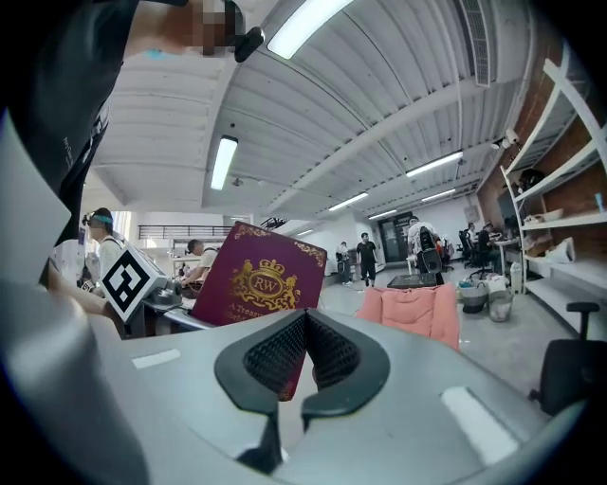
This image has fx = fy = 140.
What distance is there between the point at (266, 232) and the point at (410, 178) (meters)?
Best guess: 4.34 m.
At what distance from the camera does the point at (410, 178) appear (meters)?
About 3.11 m from the camera.
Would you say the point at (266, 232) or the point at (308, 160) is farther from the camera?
The more distant is the point at (308, 160).
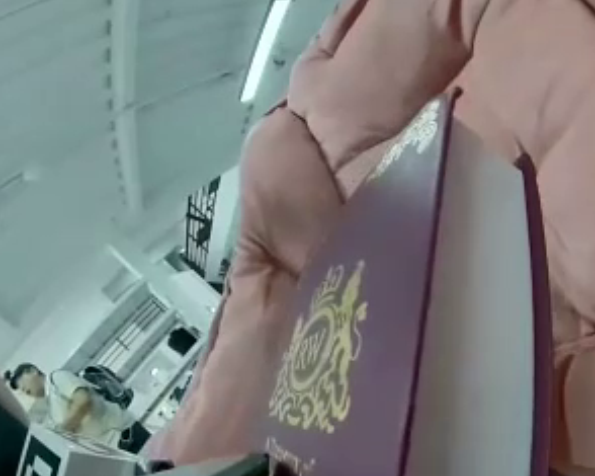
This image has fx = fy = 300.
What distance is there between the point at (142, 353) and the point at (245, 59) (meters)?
Best guess: 3.31 m.
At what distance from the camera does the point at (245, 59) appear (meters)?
About 3.58 m from the camera.
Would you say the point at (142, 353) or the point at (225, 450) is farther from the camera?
The more distant is the point at (142, 353).
